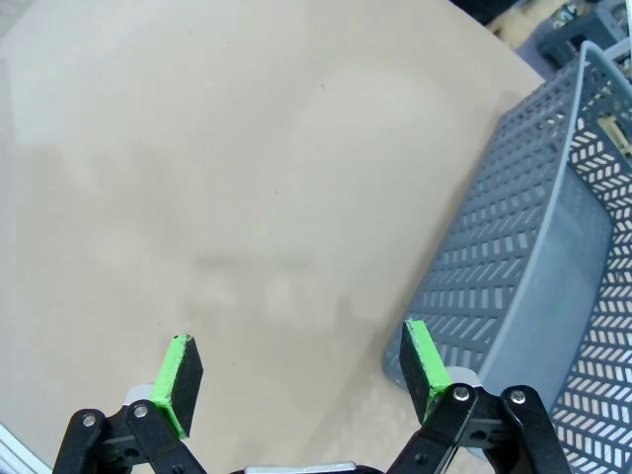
Is point (453, 319) nearer to the camera than point (475, 23), or the other way round?
That would be point (453, 319).
What distance separates point (325, 241) from the camera?
Point (325, 241) sits about 25.7 centimetres away.
Please compute the straight-line distance between point (487, 162) and point (475, 23).
It comes to 18.3 centimetres.
